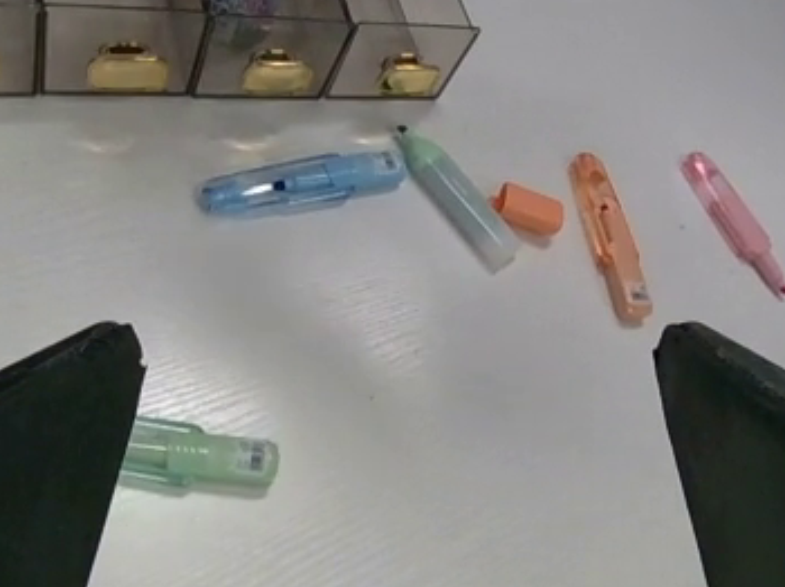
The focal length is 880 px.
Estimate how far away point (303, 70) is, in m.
0.475
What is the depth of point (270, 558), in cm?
38.0
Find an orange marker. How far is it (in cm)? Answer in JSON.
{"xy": [611, 240], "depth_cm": 54.1}
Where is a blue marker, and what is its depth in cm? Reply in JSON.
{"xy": [306, 184], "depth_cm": 47.7}
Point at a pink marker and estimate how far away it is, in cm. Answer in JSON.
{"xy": [745, 236], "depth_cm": 59.4}
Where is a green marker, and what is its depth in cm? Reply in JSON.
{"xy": [171, 453], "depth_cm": 37.9}
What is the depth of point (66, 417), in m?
0.122
